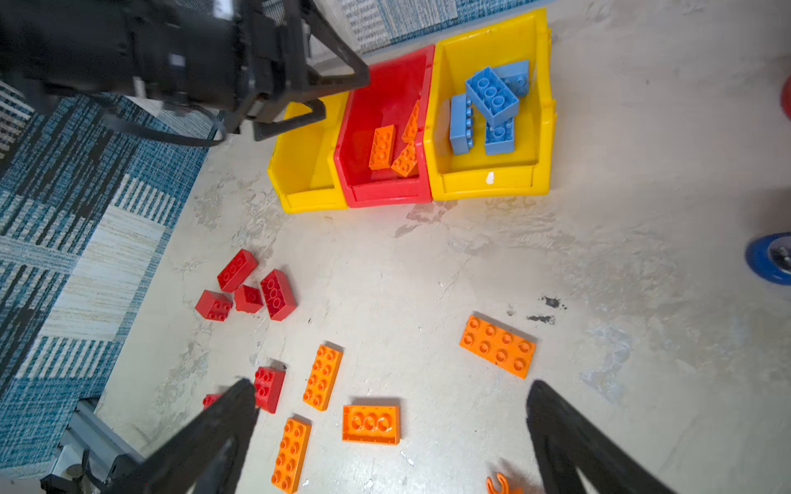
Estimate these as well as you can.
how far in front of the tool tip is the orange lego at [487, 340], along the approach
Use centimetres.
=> 14.1 cm.
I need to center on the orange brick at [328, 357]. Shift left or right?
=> Left.
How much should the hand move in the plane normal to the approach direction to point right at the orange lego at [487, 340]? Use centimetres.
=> 9.7 cm right / 11.5 cm down.
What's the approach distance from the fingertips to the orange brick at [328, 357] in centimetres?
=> 18.4 cm.
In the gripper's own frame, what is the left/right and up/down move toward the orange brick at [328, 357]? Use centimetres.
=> 7.3 cm left / 18.2 cm down.
